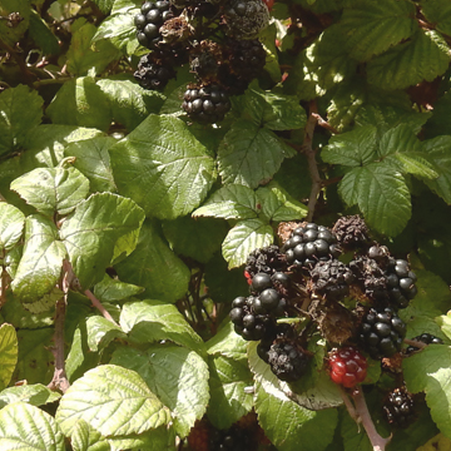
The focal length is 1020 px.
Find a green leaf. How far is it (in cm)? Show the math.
Pixel: (112, 404)
Opposite edges: (60, 400), (169, 410)
Size in pixels = √((169 − 60)² + (410 − 400)²) = 109 px
Actual size ≈ 3.0 cm
Distance = focal length × actual size ÷ size in pixels = 1020 × 3.0 ÷ 109 = 28.1 cm
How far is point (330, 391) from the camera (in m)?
0.30
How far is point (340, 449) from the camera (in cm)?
31.7
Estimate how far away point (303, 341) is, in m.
0.30
